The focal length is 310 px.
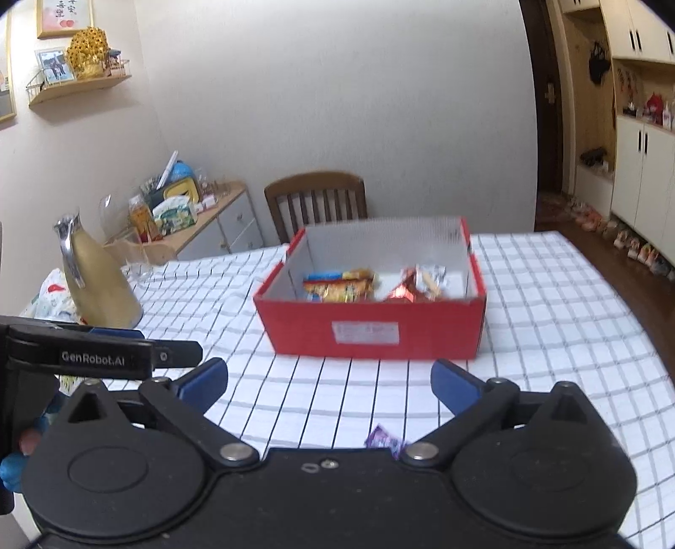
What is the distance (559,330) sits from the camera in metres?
0.356

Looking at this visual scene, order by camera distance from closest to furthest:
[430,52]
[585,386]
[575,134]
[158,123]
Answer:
1. [585,386]
2. [430,52]
3. [158,123]
4. [575,134]

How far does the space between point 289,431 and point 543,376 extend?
1.024ft

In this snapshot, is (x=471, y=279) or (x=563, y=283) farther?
(x=563, y=283)

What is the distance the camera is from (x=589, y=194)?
1942mm

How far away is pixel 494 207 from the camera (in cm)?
118.7

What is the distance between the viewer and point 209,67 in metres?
0.982

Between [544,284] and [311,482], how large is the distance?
1.755 feet

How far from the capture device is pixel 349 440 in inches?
12.23

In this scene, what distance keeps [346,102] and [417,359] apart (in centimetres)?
102.9

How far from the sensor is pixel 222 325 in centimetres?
52.2

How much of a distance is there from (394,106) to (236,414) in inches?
44.28

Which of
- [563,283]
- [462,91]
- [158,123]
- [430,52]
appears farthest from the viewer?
[158,123]

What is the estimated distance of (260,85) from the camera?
1025 millimetres

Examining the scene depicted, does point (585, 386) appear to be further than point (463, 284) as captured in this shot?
No

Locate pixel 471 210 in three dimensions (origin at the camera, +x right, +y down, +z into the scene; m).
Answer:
(0.593, -0.332, 1.213)

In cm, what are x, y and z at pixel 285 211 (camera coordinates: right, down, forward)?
(-19.9, -33.2, 132.8)

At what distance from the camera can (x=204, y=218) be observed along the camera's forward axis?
1.014m

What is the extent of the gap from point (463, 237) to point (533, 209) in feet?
3.436

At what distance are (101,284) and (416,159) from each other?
1126 millimetres

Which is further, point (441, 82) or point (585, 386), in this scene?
point (441, 82)

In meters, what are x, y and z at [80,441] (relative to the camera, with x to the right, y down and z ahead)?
(-0.055, 0.033, 0.046)

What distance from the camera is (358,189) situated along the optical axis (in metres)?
1.103
